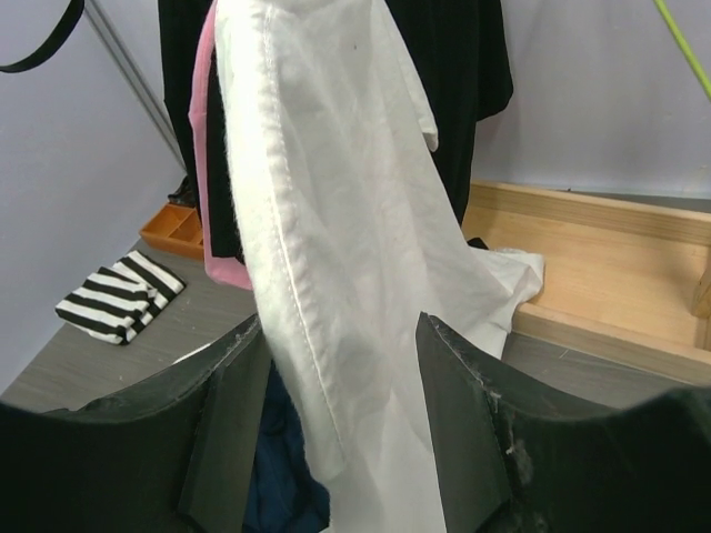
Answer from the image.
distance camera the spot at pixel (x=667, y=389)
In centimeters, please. ~50.0 centimeters
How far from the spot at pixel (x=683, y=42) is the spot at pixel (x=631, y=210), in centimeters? ~21.7 centimeters
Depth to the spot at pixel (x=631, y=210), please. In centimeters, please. ~62.5 centimeters
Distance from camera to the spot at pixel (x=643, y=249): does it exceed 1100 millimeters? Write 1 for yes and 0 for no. 0
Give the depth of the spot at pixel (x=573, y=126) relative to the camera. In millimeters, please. ~688 millimeters
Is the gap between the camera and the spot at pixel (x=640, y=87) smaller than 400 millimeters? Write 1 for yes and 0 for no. 0
